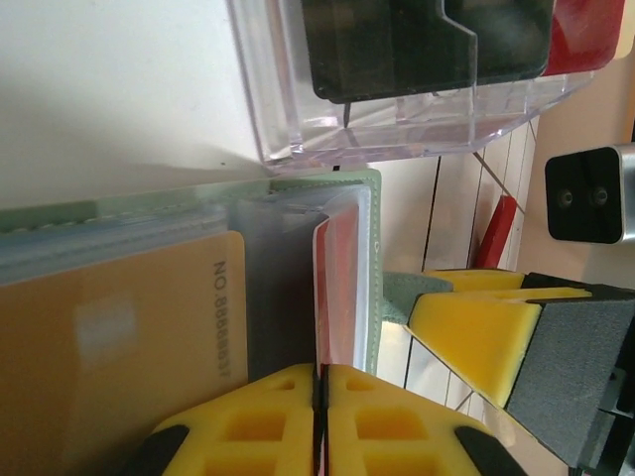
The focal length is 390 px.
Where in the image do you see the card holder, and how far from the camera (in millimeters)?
[374, 249], 139 millimeters

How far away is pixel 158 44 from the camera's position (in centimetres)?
7.1

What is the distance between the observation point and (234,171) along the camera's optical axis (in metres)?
0.090

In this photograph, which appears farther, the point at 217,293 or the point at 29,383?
the point at 217,293

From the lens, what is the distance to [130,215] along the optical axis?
2.65 inches

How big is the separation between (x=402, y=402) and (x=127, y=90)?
73 millimetres

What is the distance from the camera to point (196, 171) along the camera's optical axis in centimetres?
8.1

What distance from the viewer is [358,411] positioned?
6.9 cm

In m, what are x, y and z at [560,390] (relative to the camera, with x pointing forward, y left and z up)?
(0.126, -0.079, -0.049)

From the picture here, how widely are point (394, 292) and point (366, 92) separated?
0.089 metres

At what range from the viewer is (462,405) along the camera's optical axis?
347mm

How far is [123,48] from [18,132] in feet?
0.074

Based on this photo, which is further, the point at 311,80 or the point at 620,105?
the point at 620,105

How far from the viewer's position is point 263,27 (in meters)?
0.092

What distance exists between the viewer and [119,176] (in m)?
0.068

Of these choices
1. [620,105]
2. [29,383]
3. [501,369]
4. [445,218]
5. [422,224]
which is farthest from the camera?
[620,105]

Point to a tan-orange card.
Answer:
(120,328)

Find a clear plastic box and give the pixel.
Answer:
(397, 110)

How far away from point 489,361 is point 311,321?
0.068 metres

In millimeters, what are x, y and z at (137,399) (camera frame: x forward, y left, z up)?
(62, 28, -25)

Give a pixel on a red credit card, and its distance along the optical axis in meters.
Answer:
(342, 288), 0.117 meters
